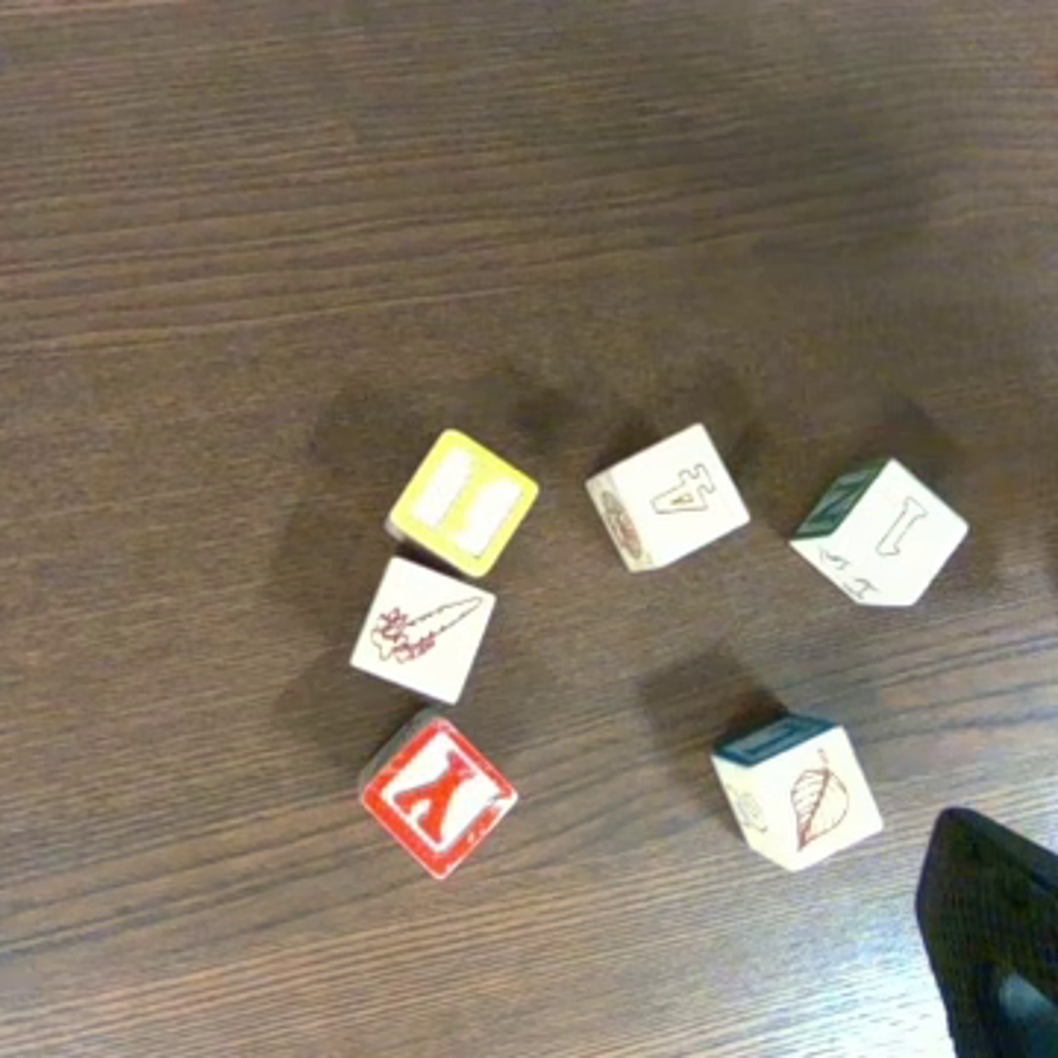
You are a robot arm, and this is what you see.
If a horizontal line swept down the image from its top edge, which would it touch first, the yellow-faced cube located at (x=468, y=498) or the red-bordered cube located at (x=436, y=792)? Answer: The yellow-faced cube.
Calling sorted(objects, key=lambda o: o.y) on pixel coordinates with y pointing down, which is last, the red-bordered cube located at (x=436, y=792) or the yellow-faced cube located at (x=468, y=498)? Answer: The red-bordered cube.
In 'from the camera, the red drawing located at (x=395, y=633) is on the ___ of the plain pale cube located at (x=880, y=533)', which option is incorrect, right or left? Answer: Right.
Taking horizontal pixel position as a number rising toward the right, does the plain pale cube located at (x=880, y=533) score higher than the red-bordered cube located at (x=436, y=792)? Answer: Yes.
